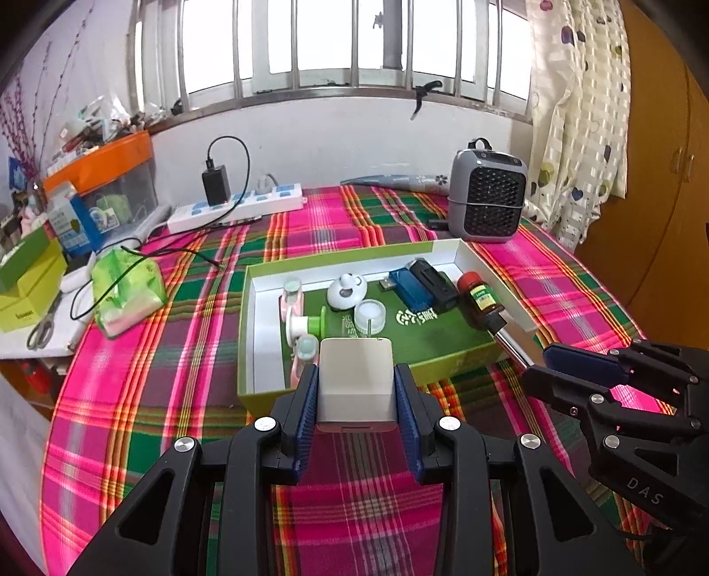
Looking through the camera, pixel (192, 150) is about 20.0 inches away.
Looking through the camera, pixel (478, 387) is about 7.7 inches away.
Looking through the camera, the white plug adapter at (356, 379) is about 4.2 inches away.
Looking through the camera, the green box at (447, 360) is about 7.1 inches away.
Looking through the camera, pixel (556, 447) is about 5.8 inches away.
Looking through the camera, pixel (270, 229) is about 15.1 inches away.
